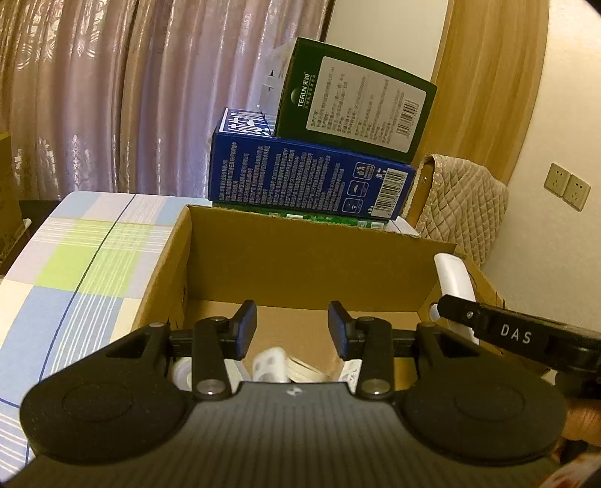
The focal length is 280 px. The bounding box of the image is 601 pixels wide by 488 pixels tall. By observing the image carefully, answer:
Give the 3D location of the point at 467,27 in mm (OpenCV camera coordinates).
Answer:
(421, -515, 435)

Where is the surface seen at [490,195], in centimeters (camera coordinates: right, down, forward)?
(58.5, -12.9, 68.0)

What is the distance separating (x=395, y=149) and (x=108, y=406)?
0.39 metres

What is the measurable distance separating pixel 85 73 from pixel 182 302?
1.34 meters

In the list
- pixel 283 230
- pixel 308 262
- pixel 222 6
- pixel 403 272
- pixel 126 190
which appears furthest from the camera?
pixel 126 190

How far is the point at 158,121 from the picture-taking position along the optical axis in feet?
3.60

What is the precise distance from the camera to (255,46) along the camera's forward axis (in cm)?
103.0

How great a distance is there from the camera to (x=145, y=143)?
1142mm

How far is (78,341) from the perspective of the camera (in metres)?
0.23

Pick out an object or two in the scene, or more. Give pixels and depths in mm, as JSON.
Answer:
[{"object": "blue carton", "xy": [308, 180], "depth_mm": 353}, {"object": "checked tabletop", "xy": [86, 255], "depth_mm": 332}, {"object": "dark green carton", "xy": [353, 105], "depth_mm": 310}]

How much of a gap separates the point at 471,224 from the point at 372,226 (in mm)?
498

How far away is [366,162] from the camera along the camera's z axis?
0.35m

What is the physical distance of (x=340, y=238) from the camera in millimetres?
299

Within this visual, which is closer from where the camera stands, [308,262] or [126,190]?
[308,262]

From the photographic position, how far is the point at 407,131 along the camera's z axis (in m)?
0.34

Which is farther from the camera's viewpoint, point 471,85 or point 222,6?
point 222,6

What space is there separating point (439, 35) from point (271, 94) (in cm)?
47.3

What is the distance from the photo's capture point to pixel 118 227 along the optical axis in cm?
40.7
